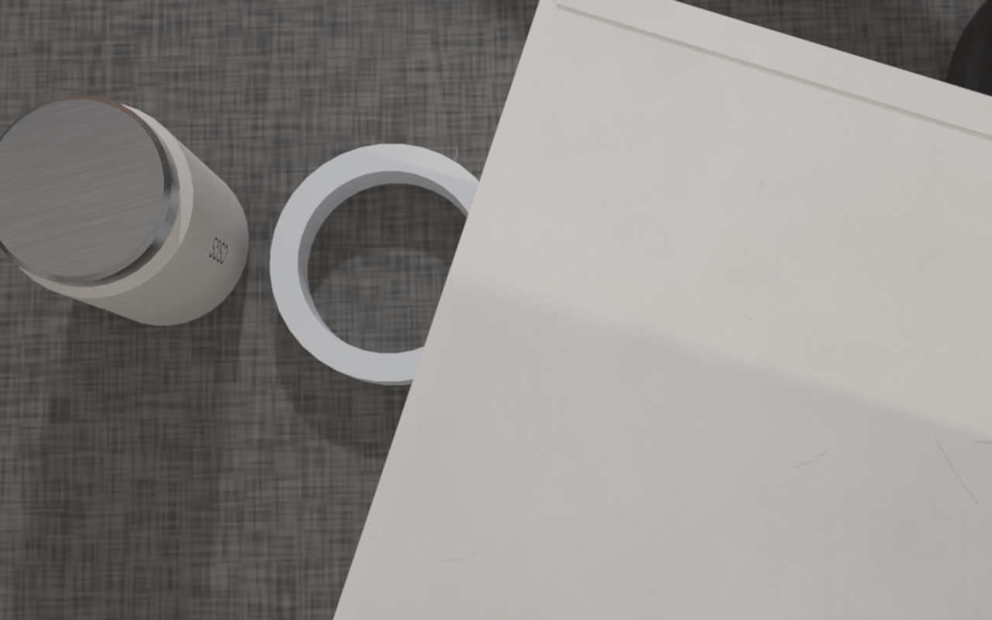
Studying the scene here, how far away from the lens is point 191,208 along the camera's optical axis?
0.464m

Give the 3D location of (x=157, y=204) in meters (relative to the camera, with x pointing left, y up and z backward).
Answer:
(0.115, 0.036, -0.444)

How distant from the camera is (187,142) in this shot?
1.863 ft

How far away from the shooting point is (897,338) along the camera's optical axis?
0.270 meters

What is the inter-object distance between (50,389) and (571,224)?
353 millimetres

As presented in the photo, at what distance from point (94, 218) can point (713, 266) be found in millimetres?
251

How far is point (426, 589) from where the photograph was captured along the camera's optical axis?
26.7 centimetres

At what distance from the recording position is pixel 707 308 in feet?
0.892

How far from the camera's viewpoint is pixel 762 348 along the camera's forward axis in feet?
0.888

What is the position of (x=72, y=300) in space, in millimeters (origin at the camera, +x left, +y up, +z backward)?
(182, 4, -561)

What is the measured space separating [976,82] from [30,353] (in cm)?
40.9

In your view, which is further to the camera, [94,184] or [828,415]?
[94,184]

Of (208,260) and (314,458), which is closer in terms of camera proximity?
(208,260)

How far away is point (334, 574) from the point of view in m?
0.544

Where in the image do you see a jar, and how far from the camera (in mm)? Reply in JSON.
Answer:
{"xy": [118, 212], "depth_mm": 445}

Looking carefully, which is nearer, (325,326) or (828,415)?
(828,415)

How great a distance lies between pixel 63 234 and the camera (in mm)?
444

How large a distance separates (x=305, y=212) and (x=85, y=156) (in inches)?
4.36
